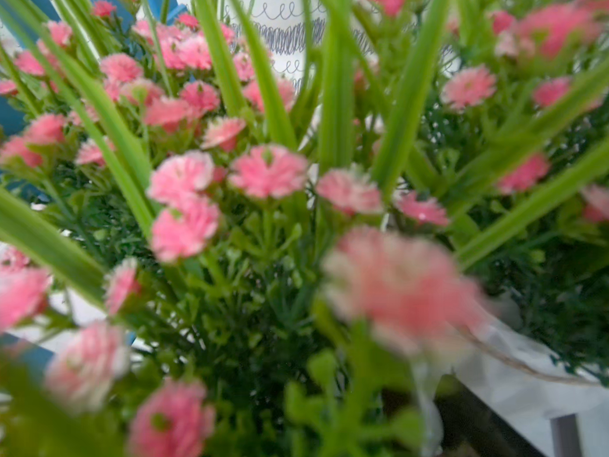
how far away is the point at column 453, row 434 from the camera in this shot
A. 2 cm
B. 8 cm
C. 18 cm
D. 4 cm
=> B
Range to the point at column 501, row 427?
A. 12 cm
B. 7 cm
=> B
I want the depth gap: how far behind the point at column 84, row 330 is the point at column 459, row 424?
A. 3 cm
B. 4 cm
=> A
